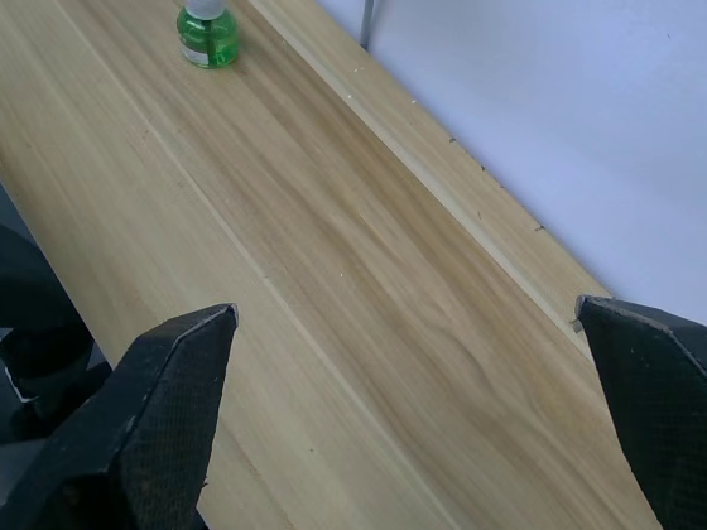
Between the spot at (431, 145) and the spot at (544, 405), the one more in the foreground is the spot at (544, 405).
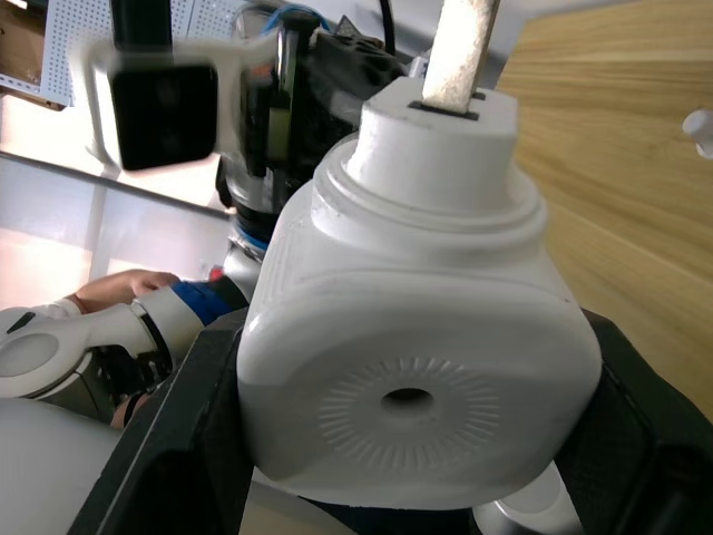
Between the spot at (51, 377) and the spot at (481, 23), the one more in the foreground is the spot at (481, 23).
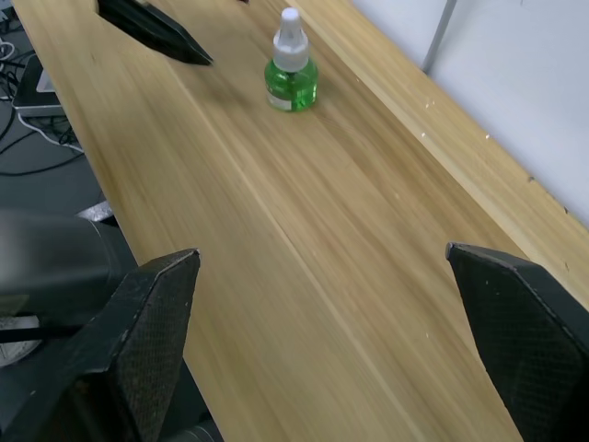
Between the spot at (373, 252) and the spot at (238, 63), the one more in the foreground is the spot at (373, 252).
